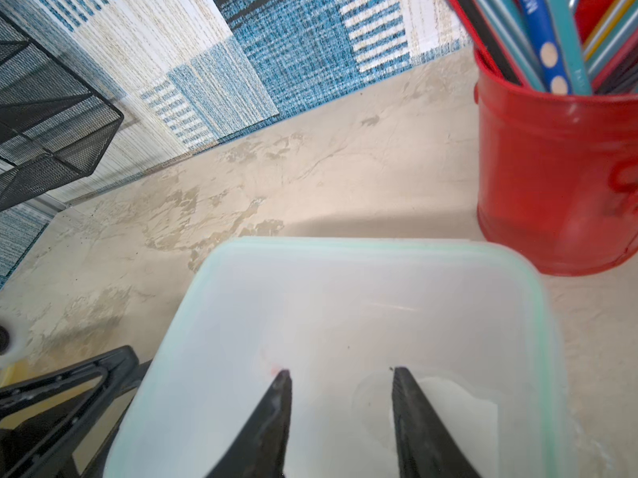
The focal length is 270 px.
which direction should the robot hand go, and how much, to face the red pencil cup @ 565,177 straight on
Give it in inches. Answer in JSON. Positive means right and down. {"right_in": 3.5, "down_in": -2.3}
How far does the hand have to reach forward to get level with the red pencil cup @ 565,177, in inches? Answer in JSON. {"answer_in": 1.8}
